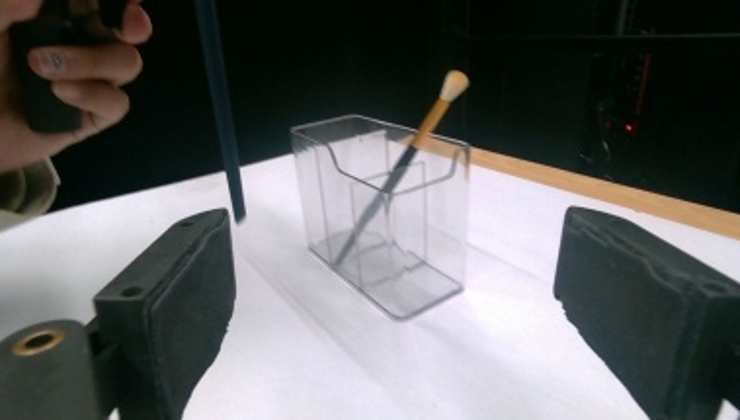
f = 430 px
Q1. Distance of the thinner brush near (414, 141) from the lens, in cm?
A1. 27.6 centimetres

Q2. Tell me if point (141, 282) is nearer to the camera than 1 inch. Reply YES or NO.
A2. NO

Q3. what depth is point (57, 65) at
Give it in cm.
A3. 19.6 centimetres

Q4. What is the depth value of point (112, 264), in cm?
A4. 34.4 centimetres

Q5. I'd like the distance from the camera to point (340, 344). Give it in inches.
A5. 9.8 inches

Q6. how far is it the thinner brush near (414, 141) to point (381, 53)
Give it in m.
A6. 1.085 metres

